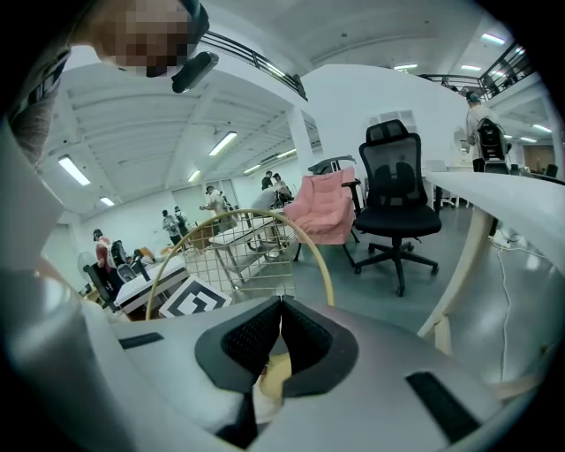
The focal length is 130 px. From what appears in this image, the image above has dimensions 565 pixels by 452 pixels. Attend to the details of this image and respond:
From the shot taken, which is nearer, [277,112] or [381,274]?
[381,274]

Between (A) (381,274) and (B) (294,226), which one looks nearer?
(B) (294,226)

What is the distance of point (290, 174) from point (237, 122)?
3.068 m

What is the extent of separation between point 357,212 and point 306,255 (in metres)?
0.785

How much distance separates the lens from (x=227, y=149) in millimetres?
3875

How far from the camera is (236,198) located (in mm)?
4961

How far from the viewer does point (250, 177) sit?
5.178 metres

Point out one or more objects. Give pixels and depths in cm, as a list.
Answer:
- black office chair (403, 199): 82.8 cm
- pink cloth (325, 207): 142.4 cm

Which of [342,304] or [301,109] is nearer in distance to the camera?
[342,304]

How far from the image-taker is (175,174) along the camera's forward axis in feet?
12.521

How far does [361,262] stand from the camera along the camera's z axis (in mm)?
960

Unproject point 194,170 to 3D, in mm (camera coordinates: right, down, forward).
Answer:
(-3303, -2154, 4206)

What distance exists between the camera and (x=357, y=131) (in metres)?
2.285

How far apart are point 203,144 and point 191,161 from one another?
108.0 centimetres

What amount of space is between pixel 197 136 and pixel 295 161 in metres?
3.621

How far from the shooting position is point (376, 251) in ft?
3.834

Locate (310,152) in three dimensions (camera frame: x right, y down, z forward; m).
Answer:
(0.553, -1.524, 2.415)

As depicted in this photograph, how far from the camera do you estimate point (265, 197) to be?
2327mm
